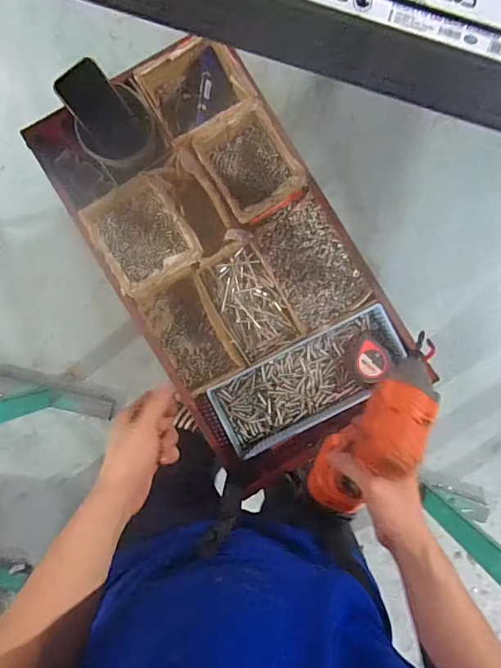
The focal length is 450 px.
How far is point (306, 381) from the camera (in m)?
0.683
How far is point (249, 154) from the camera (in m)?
0.689
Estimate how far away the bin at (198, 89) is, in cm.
71.6
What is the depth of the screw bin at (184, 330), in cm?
72.4
